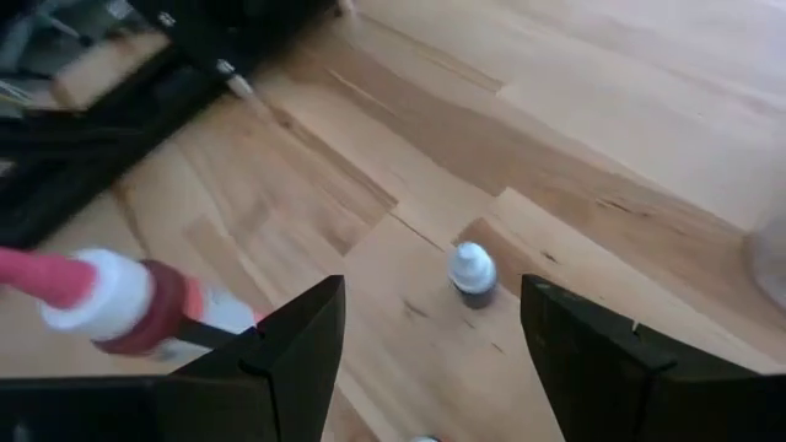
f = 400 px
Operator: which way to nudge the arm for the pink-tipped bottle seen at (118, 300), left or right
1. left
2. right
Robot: 1
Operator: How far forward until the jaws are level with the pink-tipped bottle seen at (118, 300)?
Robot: 1.1 centimeters
